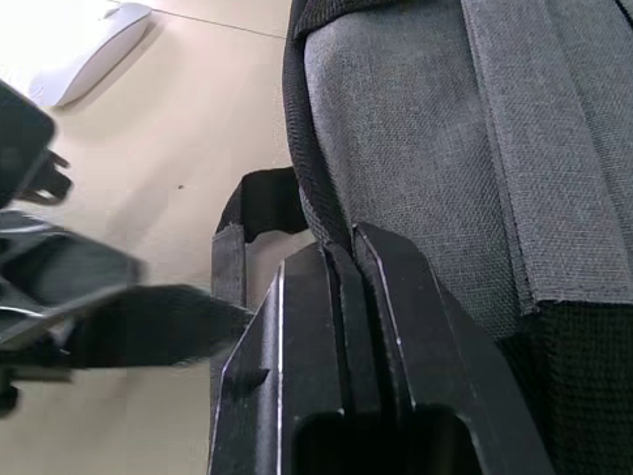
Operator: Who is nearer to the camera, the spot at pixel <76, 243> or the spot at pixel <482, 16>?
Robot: The spot at pixel <76, 243>
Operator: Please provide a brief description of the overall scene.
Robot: A grey fabric item with black trim, resembling a bag, lies on a pale, smooth surface. Black gripper jaws extend into the view from the bottom and reach the item's edge, while a blurred dark mechanical object appears at the left. A white object resembling a computer mouse rests near the upper left corner.
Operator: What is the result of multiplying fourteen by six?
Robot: Fourteen multiplied by six equals eighty-four.
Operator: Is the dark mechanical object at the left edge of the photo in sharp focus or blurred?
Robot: It is blurred.
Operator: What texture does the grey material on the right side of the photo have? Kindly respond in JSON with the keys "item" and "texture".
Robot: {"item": "grey material", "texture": "woven fabric"}
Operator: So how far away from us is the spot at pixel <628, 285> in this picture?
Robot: 3.3 in
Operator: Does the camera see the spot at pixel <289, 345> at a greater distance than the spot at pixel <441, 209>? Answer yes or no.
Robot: No
